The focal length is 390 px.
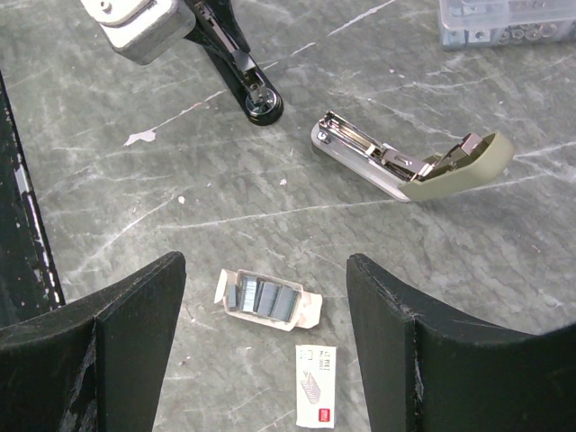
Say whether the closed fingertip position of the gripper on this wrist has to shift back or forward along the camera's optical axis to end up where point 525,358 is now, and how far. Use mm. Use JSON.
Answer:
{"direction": "back", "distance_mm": 103}

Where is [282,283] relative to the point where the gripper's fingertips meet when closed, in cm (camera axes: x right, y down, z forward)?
(0.4, 3.7, 16.9)

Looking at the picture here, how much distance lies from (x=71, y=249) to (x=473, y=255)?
0.350m

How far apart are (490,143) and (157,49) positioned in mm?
183

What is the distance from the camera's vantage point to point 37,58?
17.07 inches

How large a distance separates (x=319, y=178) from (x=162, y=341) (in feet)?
0.786

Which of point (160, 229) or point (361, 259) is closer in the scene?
point (361, 259)

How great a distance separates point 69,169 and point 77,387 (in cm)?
36.8

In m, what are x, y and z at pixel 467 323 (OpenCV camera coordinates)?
(0.036, 0.021, 0.079)

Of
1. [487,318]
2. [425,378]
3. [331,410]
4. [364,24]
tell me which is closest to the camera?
[425,378]

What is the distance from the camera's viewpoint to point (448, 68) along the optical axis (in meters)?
0.354

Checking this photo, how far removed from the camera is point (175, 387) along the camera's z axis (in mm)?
310

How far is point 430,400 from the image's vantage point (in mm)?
70

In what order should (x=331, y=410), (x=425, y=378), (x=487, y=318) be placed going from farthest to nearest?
1. (x=487, y=318)
2. (x=331, y=410)
3. (x=425, y=378)

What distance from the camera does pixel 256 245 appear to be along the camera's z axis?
13.12 inches

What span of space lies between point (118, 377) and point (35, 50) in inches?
19.12

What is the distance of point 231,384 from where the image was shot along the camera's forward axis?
0.998 ft

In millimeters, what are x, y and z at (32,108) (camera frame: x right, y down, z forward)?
(-278, -117, 414)

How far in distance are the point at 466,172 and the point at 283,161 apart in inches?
6.66

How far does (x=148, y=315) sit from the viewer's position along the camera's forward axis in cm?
11.0

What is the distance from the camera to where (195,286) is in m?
0.331

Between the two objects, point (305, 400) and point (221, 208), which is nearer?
point (305, 400)

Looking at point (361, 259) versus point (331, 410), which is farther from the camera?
point (331, 410)

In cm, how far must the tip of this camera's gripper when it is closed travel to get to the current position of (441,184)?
15.4

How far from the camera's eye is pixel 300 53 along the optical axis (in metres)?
0.382

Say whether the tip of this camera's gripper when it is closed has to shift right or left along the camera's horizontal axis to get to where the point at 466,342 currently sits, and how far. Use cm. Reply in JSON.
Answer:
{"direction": "right", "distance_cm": 3.5}

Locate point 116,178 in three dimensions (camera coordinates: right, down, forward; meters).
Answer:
(-0.166, -0.036, 0.373)
